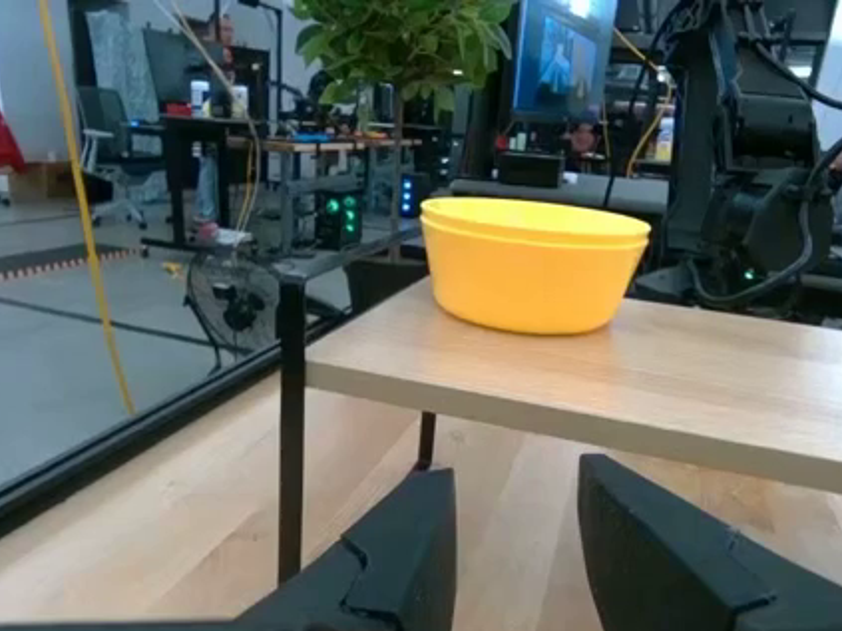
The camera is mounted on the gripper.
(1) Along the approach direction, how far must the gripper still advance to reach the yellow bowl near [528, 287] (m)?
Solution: about 0.195 metres
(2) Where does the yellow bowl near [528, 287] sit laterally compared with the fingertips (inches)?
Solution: right 1.0 inches
